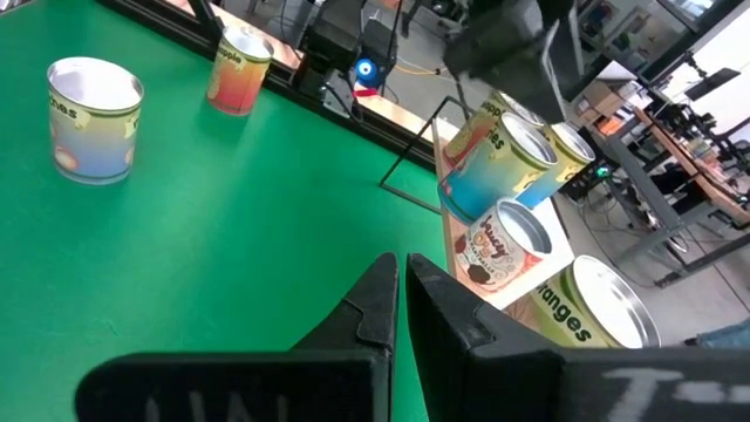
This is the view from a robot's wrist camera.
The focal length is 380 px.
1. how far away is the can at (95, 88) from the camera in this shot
The can at (95, 88) sits about 32.8 centimeters away.
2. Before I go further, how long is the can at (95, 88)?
Approximately 11.7 centimeters.
